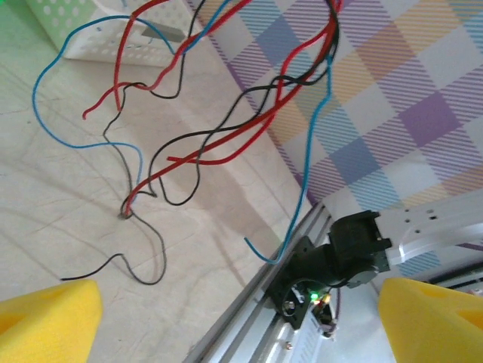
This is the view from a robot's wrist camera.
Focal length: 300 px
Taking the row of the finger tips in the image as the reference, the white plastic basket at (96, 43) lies above it.
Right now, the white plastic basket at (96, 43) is 0.34 m from the gripper tips.
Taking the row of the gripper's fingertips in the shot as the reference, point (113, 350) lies below it.
